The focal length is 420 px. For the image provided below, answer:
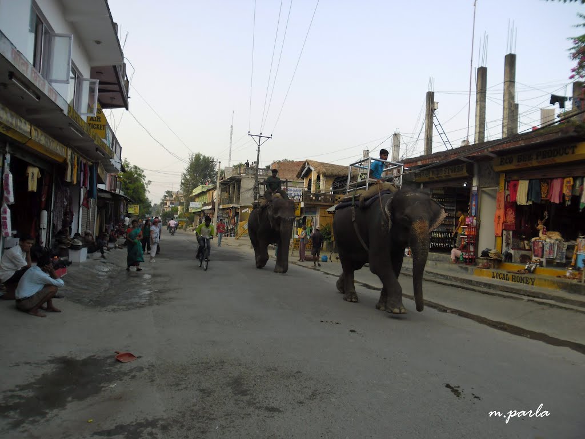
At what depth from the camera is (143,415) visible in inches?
125

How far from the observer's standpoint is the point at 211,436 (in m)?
2.88

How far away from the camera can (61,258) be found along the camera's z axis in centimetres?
959

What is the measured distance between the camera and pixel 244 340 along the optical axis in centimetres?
520

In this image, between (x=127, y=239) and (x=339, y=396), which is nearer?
(x=339, y=396)

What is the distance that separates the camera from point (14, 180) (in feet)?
32.9

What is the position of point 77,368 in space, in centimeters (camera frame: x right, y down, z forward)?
(-214, 148, 415)

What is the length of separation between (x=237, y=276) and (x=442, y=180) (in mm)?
9012

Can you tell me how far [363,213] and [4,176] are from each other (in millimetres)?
6537

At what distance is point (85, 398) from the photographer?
3.47 metres

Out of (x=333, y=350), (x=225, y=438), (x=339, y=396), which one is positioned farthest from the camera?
(x=333, y=350)

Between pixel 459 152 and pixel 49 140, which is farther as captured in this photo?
pixel 459 152

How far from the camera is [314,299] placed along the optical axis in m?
8.41

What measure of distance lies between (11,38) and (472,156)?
12.5m

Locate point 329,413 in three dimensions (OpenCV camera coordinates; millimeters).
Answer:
(297, 1538, 3305)

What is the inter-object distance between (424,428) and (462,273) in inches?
440

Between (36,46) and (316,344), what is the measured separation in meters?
9.09

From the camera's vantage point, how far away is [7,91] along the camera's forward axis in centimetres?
655

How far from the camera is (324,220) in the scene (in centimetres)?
2819

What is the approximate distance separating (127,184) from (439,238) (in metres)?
28.0

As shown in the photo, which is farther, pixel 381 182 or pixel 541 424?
pixel 381 182

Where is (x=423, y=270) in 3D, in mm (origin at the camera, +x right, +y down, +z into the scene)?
(1949, 755, 6223)

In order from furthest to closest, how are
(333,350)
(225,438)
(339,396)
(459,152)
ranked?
(459,152)
(333,350)
(339,396)
(225,438)
